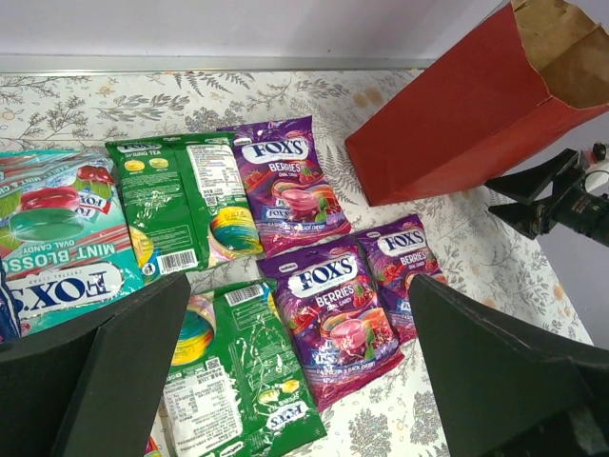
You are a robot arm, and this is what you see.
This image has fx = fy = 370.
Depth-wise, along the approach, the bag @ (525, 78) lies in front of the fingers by 24.8 cm.
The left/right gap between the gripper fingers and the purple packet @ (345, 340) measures 4.8 cm to the right.
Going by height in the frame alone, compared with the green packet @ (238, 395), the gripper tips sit higher.
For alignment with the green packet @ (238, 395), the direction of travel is left.
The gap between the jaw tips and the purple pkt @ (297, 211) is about 29.3 cm.
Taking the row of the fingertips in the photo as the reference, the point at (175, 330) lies below it.
